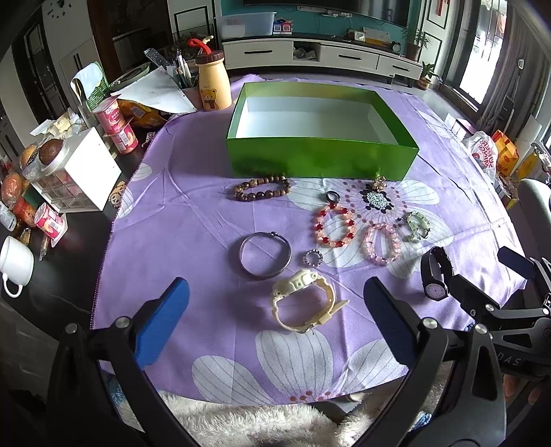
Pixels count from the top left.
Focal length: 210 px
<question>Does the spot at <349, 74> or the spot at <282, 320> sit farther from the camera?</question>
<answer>the spot at <349, 74></answer>
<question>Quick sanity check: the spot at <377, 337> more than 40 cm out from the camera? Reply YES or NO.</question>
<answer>NO</answer>
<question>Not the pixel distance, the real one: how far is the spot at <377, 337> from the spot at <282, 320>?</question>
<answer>10.7 cm</answer>
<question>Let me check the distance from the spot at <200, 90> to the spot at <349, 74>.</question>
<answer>186.3 cm</answer>
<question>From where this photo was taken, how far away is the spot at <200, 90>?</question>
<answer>38.8 cm</answer>
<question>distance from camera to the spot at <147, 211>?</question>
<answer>27.5 cm</answer>
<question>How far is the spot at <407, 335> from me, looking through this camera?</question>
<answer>6.2 cm</answer>
